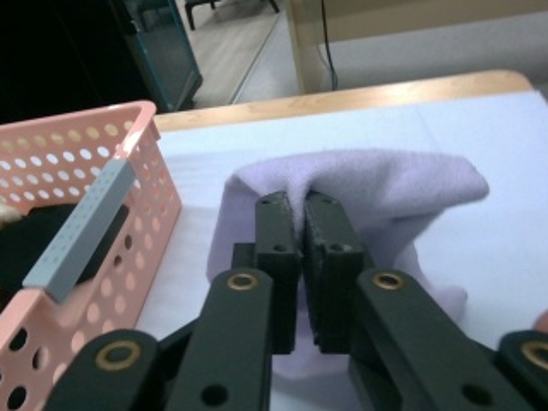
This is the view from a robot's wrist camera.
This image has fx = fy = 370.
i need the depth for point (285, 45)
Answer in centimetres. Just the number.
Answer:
236.8
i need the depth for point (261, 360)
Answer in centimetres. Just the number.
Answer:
5.3
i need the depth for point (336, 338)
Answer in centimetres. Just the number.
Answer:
8.1
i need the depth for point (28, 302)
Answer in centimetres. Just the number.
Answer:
12.9
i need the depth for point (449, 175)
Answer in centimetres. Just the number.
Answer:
11.8
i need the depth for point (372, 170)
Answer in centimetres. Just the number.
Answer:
11.7
